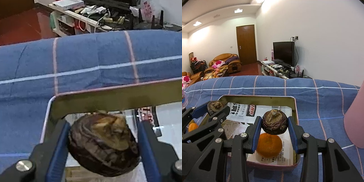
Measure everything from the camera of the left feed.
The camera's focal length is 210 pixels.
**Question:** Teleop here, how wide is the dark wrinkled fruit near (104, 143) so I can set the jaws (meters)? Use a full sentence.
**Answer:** To fit around the dark wrinkled fruit near (104, 143), the fingers should spread 0.033 m.

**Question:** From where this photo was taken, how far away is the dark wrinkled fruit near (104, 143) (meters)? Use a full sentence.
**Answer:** From where the picture was taken, the dark wrinkled fruit near (104, 143) is about 0.099 m away.

